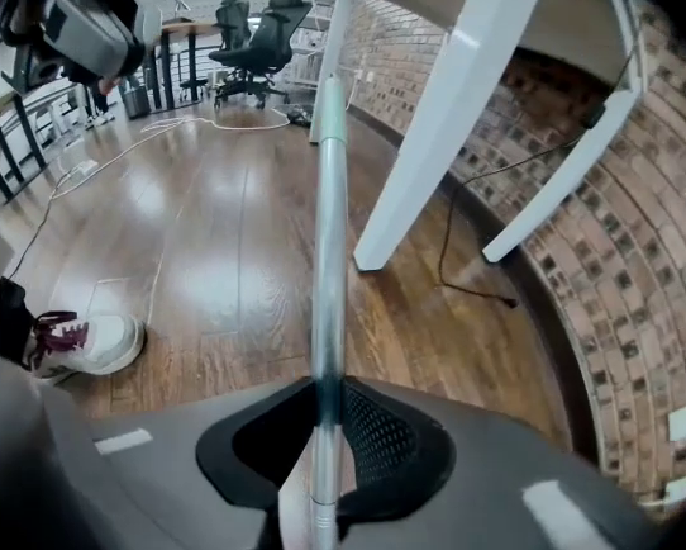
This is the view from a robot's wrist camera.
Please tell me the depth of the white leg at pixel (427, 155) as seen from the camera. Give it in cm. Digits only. 20.9
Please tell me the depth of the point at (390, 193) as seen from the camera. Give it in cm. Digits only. 28.0
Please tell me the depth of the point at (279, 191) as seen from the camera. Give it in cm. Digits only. 50.1
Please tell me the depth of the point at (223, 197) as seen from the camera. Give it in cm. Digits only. 43.7
